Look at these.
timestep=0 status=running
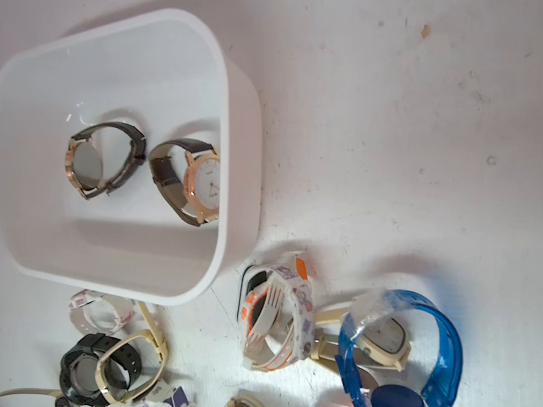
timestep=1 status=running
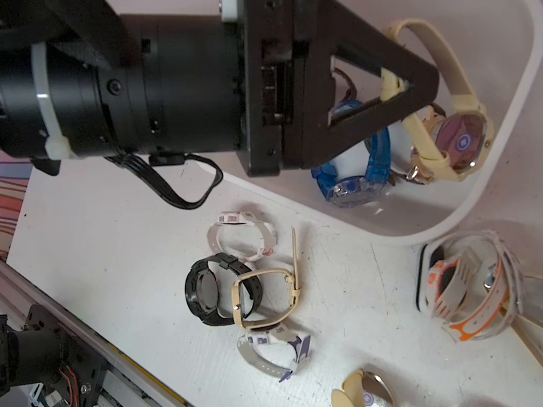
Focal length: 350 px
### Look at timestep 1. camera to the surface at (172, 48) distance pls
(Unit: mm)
It's 153 millimeters away.

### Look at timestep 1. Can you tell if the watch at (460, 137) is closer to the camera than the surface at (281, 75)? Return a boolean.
False

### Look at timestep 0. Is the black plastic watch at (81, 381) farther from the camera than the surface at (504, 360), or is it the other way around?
The black plastic watch at (81, 381) is the farther one.

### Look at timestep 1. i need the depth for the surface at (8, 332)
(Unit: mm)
The depth is 400 millimeters.

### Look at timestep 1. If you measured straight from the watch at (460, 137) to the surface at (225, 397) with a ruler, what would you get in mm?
Around 281 millimeters, point to point.

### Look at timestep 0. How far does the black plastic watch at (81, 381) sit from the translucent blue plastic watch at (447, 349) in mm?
Looks like 318 millimeters.

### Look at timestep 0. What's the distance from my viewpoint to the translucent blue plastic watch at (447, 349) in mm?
The depth is 193 millimeters.

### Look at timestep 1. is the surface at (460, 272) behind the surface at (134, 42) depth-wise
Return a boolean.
True

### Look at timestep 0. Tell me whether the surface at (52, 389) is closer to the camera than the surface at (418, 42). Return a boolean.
False

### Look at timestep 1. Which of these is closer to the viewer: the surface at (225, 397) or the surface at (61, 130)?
The surface at (61, 130) is closer to the camera.

